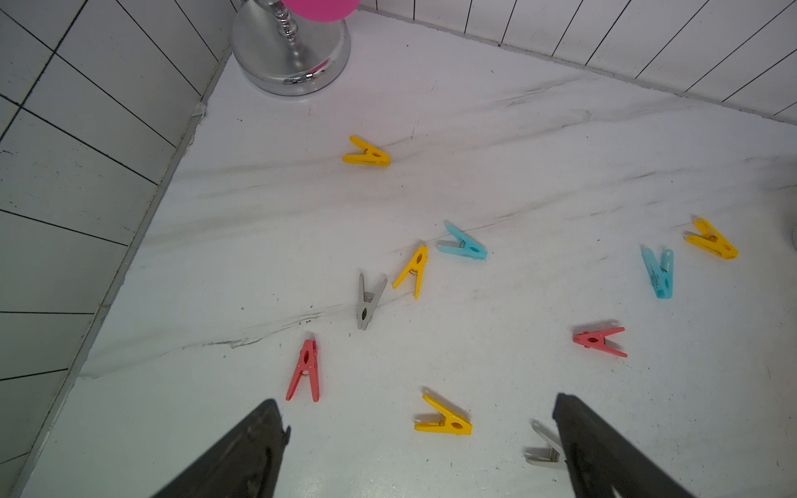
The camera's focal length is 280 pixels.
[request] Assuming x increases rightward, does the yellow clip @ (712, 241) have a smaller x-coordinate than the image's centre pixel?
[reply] No
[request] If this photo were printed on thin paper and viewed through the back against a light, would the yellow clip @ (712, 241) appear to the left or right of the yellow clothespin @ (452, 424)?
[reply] Left
